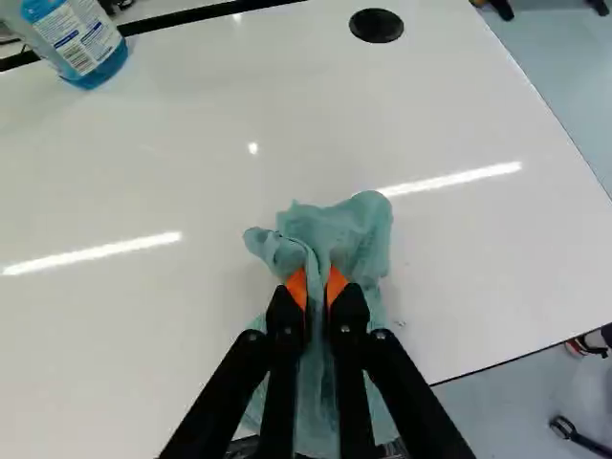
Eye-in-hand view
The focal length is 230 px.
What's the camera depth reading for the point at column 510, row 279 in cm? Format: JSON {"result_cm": 24.5}
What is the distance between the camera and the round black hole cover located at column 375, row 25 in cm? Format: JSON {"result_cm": 37.2}
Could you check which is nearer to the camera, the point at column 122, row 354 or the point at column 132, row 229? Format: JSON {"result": "point at column 122, row 354"}
